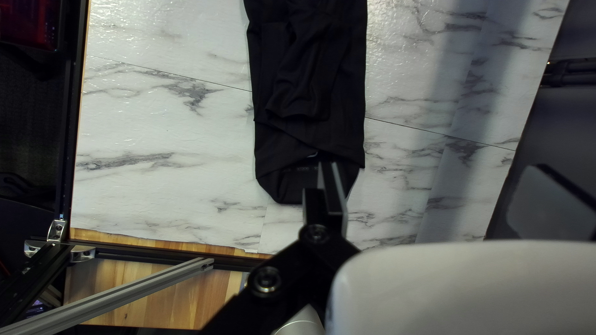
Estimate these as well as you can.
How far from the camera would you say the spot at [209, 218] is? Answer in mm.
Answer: around 561 mm
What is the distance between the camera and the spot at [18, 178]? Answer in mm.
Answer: around 1132 mm
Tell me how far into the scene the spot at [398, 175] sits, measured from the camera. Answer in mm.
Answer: around 621 mm
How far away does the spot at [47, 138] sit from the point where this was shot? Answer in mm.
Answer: around 1179 mm
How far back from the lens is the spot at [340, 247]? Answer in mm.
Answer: around 100 mm
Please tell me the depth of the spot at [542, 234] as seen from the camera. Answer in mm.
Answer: around 133 mm
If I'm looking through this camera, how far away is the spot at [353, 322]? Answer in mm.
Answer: around 65 mm
